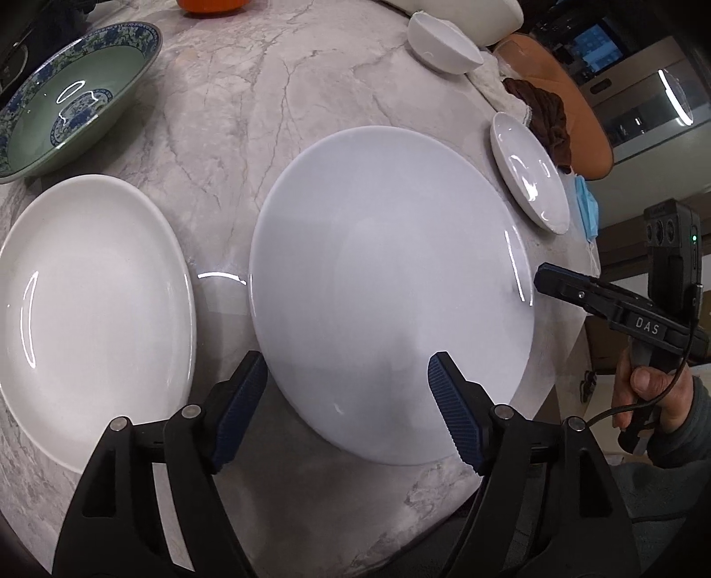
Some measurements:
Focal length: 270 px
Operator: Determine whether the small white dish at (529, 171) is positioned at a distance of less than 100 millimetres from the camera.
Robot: no
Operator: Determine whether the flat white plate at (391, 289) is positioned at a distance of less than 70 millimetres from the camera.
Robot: no
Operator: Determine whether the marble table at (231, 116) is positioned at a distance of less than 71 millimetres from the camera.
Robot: no
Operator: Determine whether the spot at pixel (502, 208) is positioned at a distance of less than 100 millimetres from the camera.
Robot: no
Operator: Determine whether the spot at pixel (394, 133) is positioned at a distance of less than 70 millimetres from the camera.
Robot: no
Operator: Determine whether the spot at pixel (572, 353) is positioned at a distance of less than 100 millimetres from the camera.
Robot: no
